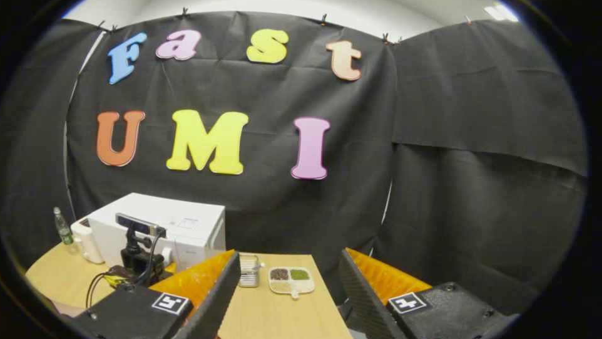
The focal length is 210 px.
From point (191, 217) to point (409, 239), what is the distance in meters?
0.89

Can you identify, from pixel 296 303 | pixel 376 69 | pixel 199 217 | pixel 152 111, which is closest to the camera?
pixel 296 303

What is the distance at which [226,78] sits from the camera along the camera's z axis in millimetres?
800

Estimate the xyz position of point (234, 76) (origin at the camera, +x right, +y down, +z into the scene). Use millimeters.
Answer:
(-298, -499, 806)

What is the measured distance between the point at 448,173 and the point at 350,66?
2.434 feet

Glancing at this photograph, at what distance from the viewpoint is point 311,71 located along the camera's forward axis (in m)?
0.87

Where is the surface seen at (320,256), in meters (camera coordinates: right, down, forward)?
(0.111, 0.513, 0.952)

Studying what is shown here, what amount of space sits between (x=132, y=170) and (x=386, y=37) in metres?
1.69

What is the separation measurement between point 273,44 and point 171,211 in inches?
38.21

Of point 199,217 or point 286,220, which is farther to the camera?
point 286,220

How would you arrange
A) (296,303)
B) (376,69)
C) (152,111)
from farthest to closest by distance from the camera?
(376,69), (152,111), (296,303)

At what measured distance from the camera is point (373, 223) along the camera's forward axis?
974 mm

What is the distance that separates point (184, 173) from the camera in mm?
787

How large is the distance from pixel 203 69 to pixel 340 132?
29.21 inches

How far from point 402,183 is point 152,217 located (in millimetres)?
1032

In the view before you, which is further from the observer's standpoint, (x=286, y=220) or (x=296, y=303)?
(x=286, y=220)

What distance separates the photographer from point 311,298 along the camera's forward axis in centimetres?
51.4

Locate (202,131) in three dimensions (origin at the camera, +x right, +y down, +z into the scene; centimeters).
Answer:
(-43.5, -19.4, 80.0)

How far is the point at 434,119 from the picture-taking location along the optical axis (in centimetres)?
71.2

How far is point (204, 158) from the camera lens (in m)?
0.81

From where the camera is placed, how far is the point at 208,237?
45.4 centimetres

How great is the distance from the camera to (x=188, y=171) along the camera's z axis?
31.14 inches
